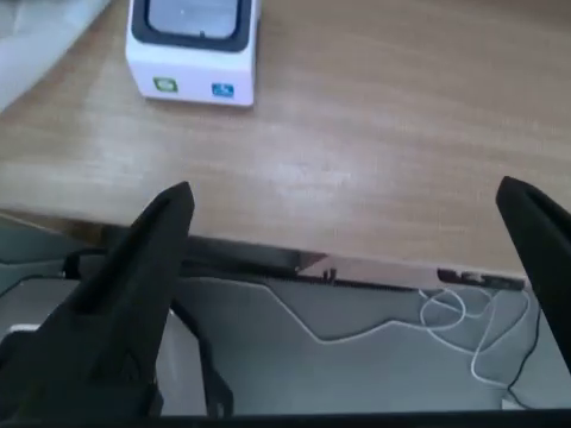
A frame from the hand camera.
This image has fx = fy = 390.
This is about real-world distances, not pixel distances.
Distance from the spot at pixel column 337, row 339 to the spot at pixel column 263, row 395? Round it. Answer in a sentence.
The real-world distance between the spot at pixel column 263, row 395 and the spot at pixel column 337, row 339 is approximately 0.23 m.
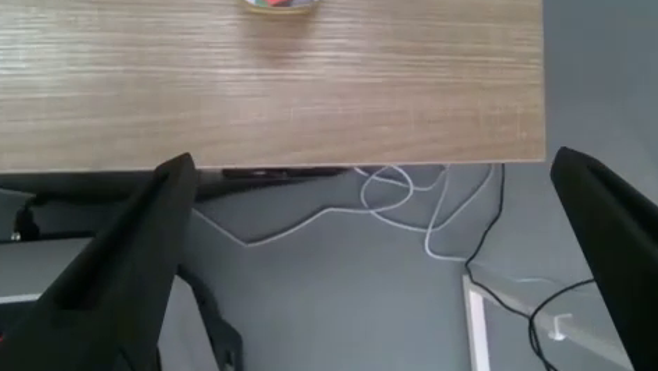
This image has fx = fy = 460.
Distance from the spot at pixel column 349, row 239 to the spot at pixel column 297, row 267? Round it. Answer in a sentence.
The real-world distance between the spot at pixel column 297, row 267 and the spot at pixel column 349, row 239 is approximately 0.13 m.
